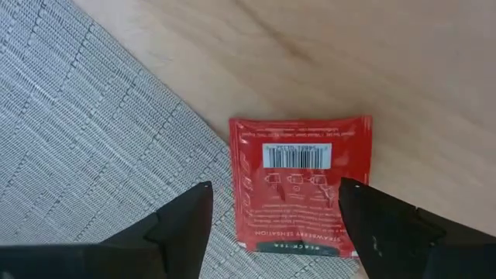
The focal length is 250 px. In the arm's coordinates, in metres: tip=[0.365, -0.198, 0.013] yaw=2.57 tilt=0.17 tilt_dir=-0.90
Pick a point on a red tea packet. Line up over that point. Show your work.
Red tea packet: pixel (301, 186)
Where the gripper would land: (274, 177)
Offset right in the image ≈ 0.012 m
Offset up in the image ≈ -0.003 m
Image right, in the arm's axes = (cos(yaw), sin(yaw)) = (cos(2.57), sin(2.57)) = (-0.841, 0.541)
Image up, in the arm's axes = (-sin(yaw), cos(yaw)) = (-0.541, -0.841)
Move = offset right × image right + offset up × image up = 0.012 × (-0.841, 0.541) + (-0.003) × (-0.541, -0.841) = (-0.008, 0.009) m
New position = tip + move = (0.365, -0.198) + (-0.008, 0.009) = (0.357, -0.189) m
Length of the move = √((-0.008)² + 0.009²) = 0.012 m
Lined up before moving (within 0.02 m)? 0.012 < 0.02, so yes
